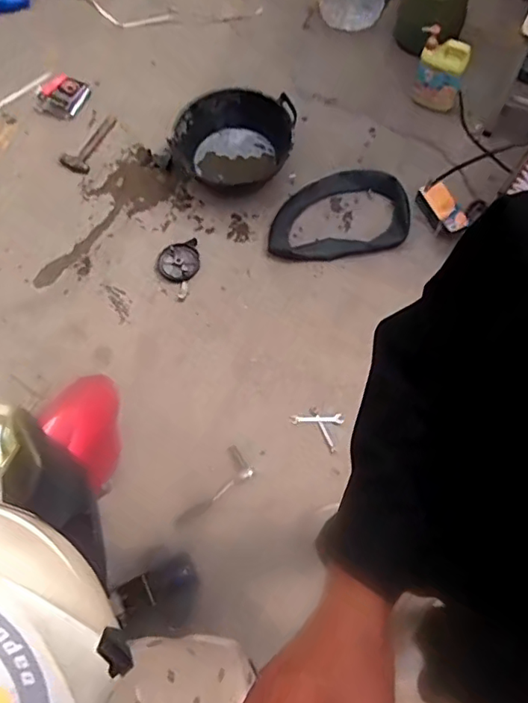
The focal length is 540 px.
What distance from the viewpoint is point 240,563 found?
4.240 feet

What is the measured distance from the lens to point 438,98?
1801 millimetres

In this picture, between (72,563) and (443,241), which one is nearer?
(72,563)

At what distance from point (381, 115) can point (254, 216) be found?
57.9cm

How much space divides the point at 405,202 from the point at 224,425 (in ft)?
2.854

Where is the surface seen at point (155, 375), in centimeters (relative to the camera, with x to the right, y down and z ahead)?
(-29.2, 6.7, 146.4)

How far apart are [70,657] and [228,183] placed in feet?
5.106

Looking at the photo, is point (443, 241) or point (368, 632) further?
point (443, 241)

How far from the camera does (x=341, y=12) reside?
6.416 ft

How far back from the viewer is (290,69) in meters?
1.875

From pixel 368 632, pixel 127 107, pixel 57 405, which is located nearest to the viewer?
pixel 368 632

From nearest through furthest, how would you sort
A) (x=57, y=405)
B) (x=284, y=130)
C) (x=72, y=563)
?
(x=72, y=563) → (x=57, y=405) → (x=284, y=130)

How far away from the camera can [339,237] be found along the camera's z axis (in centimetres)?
166.7

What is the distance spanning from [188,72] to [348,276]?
3.076 feet

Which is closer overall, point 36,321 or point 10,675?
point 10,675

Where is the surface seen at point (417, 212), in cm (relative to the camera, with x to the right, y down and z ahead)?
(45.8, -41.3, 166.1)

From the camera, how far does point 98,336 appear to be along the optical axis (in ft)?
5.069

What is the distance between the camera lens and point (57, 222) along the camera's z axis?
171.4cm

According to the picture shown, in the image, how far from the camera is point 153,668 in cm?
83.9

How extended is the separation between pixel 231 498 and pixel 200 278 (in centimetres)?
65.0

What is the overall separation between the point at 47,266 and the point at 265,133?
788 mm

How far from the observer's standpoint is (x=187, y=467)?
135.8 cm

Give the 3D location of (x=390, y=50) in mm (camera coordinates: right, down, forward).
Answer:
(437, -1036, 1969)
